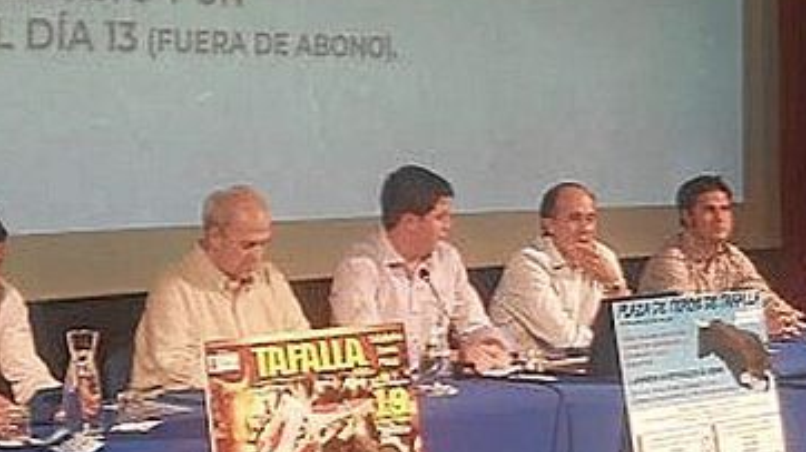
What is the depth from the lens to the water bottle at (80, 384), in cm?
307.6
